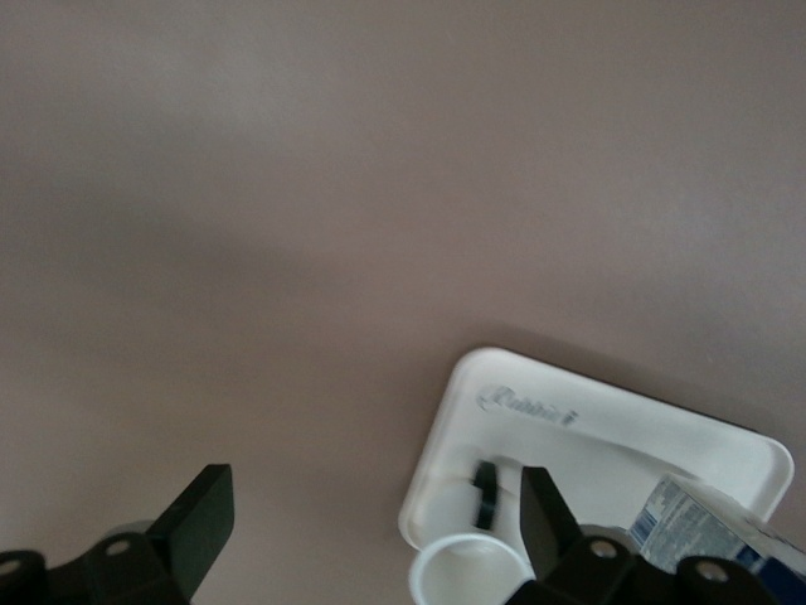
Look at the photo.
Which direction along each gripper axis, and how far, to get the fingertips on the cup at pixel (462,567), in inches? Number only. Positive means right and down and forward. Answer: [2.3, 7.5, 9.8]
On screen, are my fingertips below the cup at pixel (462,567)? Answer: no
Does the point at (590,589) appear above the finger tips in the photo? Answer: no
